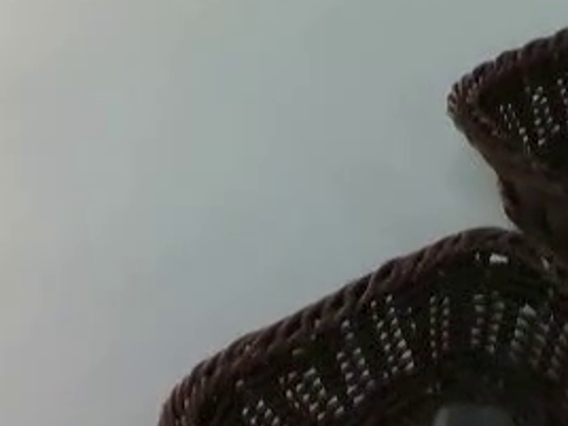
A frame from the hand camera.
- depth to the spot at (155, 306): 64 centimeters
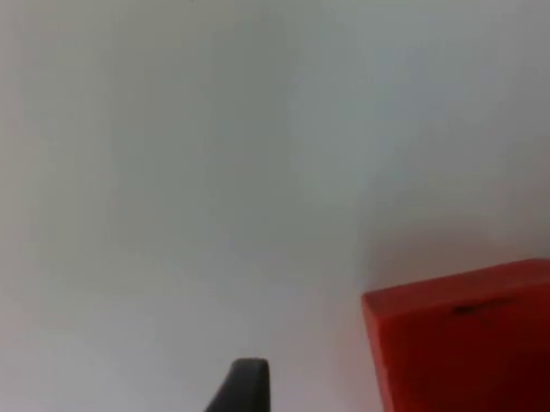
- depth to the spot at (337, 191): 19 centimeters
